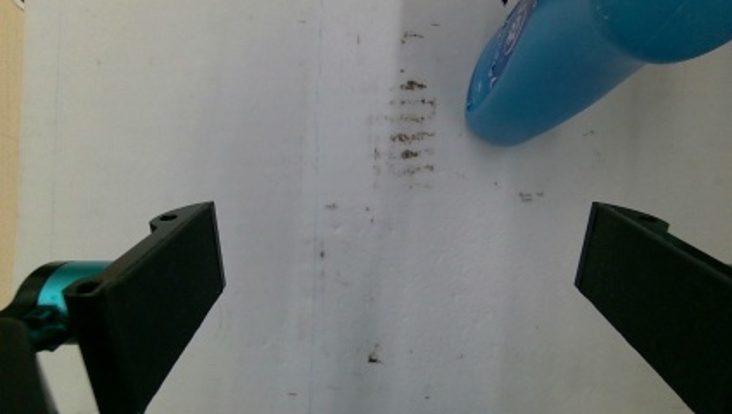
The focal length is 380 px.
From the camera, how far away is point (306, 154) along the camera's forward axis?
0.246 metres

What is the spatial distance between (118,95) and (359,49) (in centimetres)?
16.5

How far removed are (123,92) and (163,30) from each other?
50mm

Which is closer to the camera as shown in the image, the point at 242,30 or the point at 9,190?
the point at 242,30

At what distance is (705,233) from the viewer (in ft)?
0.787

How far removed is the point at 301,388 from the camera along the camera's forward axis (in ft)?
0.803

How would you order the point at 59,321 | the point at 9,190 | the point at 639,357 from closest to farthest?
the point at 59,321
the point at 639,357
the point at 9,190

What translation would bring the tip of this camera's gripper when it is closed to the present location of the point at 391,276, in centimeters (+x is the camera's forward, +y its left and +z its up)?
(13.1, -0.7, -3.8)

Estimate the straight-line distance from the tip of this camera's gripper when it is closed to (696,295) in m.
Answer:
0.069

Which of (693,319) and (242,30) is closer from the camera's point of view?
(693,319)

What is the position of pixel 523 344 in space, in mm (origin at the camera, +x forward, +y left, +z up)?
(241, -102, -89)

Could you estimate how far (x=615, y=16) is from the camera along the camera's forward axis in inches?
3.87

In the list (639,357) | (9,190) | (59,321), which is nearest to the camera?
(59,321)

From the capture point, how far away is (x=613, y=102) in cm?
24.2

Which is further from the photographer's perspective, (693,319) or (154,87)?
(154,87)

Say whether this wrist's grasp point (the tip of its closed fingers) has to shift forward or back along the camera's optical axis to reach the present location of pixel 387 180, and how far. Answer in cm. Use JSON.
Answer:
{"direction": "forward", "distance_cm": 13.1}

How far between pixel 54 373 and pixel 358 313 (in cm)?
20.8

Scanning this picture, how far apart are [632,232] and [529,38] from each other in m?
0.099

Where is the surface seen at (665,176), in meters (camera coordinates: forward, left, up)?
(0.241, -0.194, 0.020)

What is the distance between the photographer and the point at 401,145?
24.5 centimetres

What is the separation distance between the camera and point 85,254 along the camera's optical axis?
0.819 feet

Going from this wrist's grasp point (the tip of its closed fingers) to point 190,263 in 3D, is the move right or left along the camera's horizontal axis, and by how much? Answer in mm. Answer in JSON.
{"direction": "left", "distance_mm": 49}

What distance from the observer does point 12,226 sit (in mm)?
268

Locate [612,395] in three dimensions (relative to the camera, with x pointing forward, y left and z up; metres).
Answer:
(0.240, -0.159, -0.122)

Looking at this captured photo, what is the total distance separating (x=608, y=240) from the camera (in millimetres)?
89

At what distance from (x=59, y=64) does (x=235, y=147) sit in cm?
13.4

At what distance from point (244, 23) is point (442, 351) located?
0.830 ft
